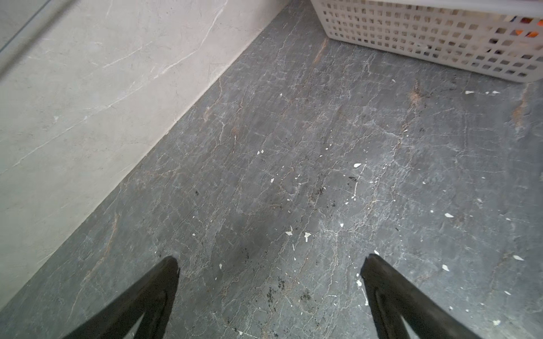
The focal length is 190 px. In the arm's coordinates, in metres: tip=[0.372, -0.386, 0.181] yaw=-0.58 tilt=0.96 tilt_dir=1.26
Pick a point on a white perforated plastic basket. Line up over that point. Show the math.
White perforated plastic basket: at (483, 37)
Spot straight below the gripper: (317, 264)
Error right in the picture ≈ 0.200 m
Error up in the picture ≈ 0.194 m
Picture right, in the arm's axes = (cos(yaw), sin(yaw)) = (cos(-0.58), sin(-0.58)) = (0.836, -0.548)
Picture up, in the arm's axes = (-sin(yaw), cos(yaw)) = (0.548, 0.836)
Move = error right × picture right + error up × picture up = 0.200 × (0.836, -0.548) + 0.194 × (0.548, 0.836) = (0.274, 0.053) m
Goal = tip + move = (0.372, -0.386) + (0.274, 0.053) = (0.646, -0.333) m
Length of the move = √(0.274² + 0.053²) = 0.279 m
Lined up before moving (within 0.02 m)? 0.279 ≥ 0.02, so no
